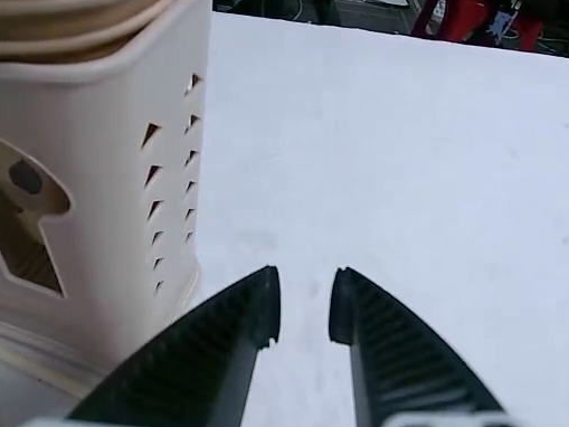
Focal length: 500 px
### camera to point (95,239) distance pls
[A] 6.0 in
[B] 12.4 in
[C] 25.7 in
A

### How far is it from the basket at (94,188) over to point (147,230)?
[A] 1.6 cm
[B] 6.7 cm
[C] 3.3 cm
C

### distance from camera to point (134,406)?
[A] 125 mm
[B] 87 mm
B

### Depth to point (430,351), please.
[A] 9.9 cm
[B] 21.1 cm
A

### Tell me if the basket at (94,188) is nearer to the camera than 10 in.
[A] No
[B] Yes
B

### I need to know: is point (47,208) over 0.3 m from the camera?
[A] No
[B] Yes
A

